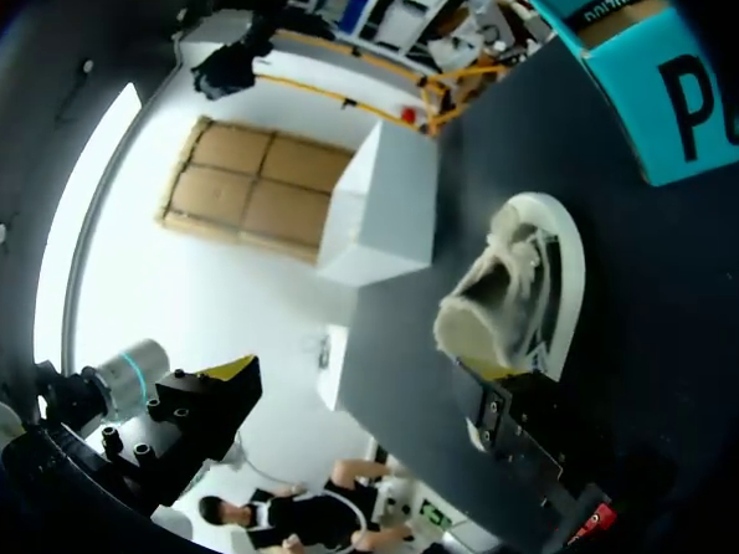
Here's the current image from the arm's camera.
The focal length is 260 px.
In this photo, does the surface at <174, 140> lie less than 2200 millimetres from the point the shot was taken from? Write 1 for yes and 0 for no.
1
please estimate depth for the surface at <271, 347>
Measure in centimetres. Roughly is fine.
The surface at <271, 347> sits about 148 centimetres away.
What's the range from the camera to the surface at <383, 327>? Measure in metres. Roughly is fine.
Maybe 0.59 metres.
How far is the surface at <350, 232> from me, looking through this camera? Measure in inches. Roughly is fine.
About 32 inches.
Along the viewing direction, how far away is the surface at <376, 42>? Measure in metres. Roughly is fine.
It's 1.64 metres away.
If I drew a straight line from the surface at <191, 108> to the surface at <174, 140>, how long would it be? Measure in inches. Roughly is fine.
I'd say 13 inches.
